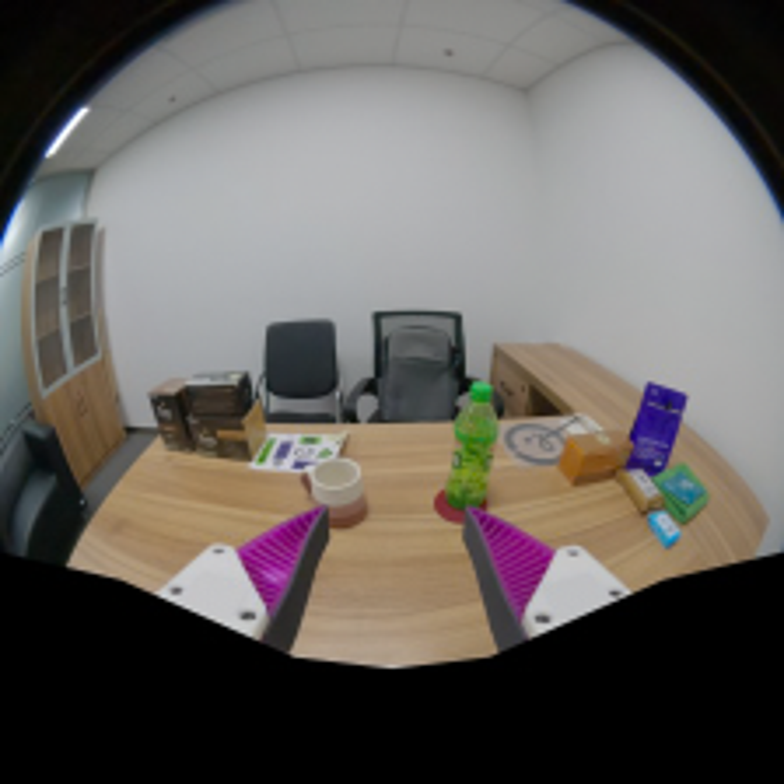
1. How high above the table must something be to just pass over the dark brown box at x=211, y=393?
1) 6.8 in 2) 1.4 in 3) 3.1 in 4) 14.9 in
1
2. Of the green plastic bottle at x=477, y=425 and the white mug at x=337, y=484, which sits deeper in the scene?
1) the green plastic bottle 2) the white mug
2
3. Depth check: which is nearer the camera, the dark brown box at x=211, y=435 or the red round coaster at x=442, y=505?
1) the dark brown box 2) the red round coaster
2
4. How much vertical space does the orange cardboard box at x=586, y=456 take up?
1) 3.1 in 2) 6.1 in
1
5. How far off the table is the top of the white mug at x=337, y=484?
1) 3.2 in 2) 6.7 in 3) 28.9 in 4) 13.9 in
1
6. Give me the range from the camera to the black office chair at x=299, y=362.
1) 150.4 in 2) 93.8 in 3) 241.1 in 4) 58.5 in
4
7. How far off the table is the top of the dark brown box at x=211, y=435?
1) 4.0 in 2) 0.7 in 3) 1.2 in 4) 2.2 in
1
